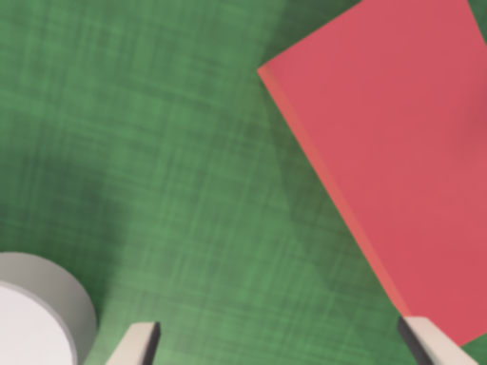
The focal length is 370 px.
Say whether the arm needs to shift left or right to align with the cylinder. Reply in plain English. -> Hmm, left.
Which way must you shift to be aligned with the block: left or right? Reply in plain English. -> Right.
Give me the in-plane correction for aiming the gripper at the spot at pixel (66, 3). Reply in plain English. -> Shift it 2.7 inches left and 3.3 inches up.
